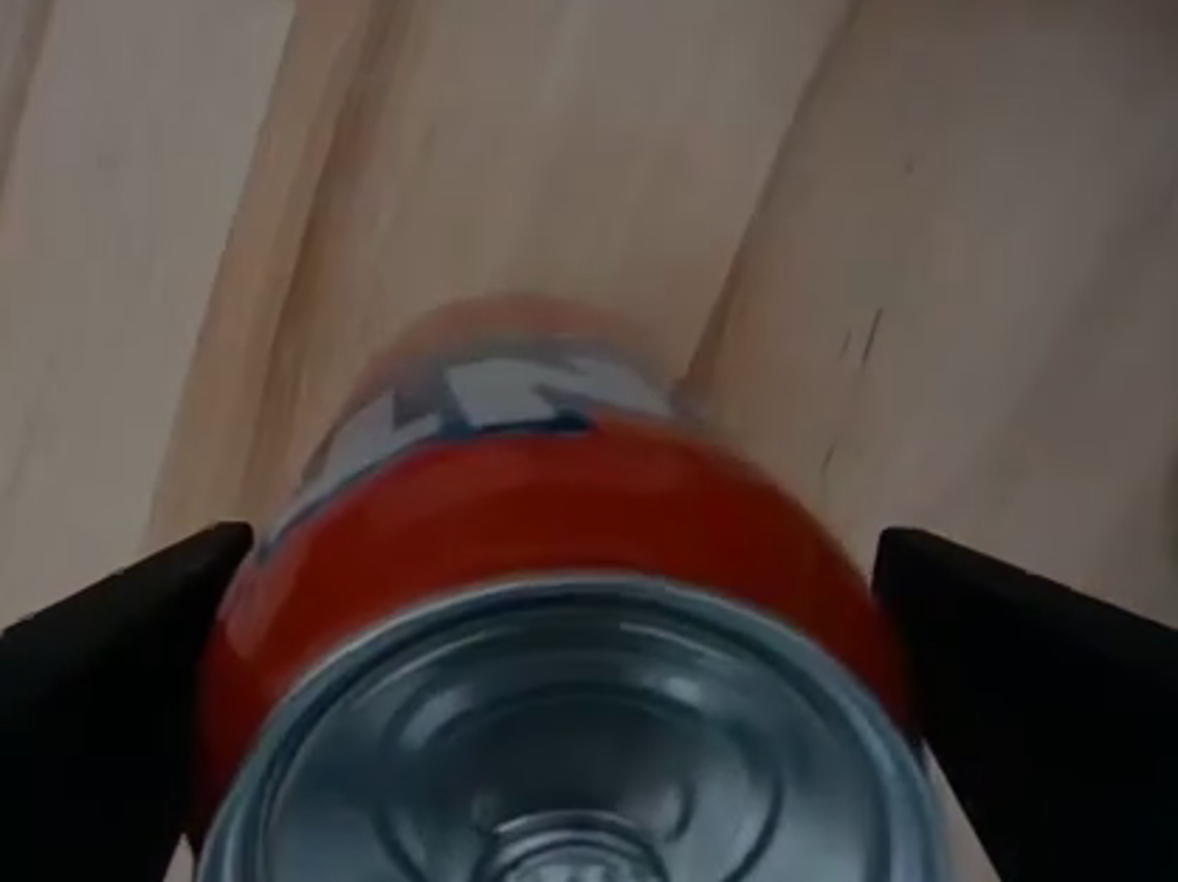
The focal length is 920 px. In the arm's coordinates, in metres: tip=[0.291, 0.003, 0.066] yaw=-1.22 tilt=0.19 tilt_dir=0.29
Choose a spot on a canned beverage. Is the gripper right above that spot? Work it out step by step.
Canned beverage: pixel (550, 703)
Going straight down, the gripper lands at: (575, 573)
Gap right in the picture: about -0.006 m
Gap up in the picture: about 0.006 m, after correcting for the viewing angle (in raw pixels, the point is below the landing spot)
Picture right, in the arm's axes = (cos(yaw), sin(yaw)) = (cos(-1.22), sin(-1.22)) = (0.344, -0.939)
Picture up, in the arm's axes = (-sin(yaw), cos(yaw)) = (0.939, 0.344)
Move = gap right * picture right + gap up * picture up = -0.006 * (0.344, -0.939) + 0.006 * (0.939, 0.344) = (0.004, 0.008) m
New position = tip + move = (0.291, 0.003) + (0.004, 0.008) = (0.295, 0.011) m
Distance to move = sqrt(0.004^2 + 0.008^2) = 0.009 m
Lined up (within 0.02 m)? 0.009 < 0.02, so yes
